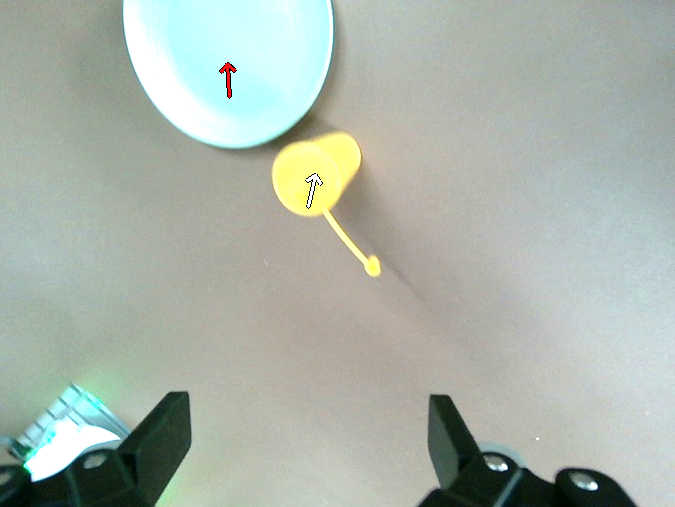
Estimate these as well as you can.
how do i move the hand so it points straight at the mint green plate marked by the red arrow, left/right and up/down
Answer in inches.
3.8 inches to the left, 8.5 inches up.
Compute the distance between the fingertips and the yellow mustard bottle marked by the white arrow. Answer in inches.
6.1 inches.
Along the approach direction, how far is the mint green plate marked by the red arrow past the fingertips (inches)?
10.1 inches.
